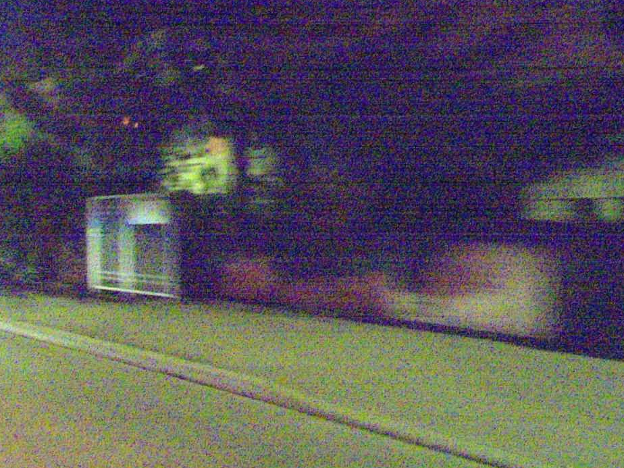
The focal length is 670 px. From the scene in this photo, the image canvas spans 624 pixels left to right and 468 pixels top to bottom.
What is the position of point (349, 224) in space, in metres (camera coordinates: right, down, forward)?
(0.49, -0.12, 8.66)

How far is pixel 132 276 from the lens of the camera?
41.2 ft

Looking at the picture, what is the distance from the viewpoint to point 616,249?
310 inches

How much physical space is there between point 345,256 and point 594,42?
4.16m

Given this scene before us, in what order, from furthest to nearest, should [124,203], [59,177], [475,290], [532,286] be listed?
[59,177] → [124,203] → [475,290] → [532,286]

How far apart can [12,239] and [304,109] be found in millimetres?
6887

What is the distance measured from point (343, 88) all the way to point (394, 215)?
2.08 meters

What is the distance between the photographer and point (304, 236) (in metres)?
10.3

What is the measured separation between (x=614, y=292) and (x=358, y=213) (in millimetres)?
3189

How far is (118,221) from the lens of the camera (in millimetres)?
13063

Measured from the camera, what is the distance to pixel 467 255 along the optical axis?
23.8 feet

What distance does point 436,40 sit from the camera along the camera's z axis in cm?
593

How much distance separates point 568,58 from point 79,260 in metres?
9.71

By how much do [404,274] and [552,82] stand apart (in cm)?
271

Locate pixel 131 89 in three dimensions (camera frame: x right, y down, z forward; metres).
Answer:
(-3.17, -2.50, 12.07)

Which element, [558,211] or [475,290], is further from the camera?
[558,211]

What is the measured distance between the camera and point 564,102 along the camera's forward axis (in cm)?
720

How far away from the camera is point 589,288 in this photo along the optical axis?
7305 millimetres

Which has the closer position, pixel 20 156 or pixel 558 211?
pixel 20 156

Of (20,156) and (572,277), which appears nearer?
(572,277)

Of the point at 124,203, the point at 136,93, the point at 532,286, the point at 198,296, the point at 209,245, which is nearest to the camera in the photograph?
the point at 532,286

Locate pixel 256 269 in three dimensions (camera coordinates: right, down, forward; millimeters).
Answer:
(-770, 489, 9875)

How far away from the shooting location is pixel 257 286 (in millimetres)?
9898
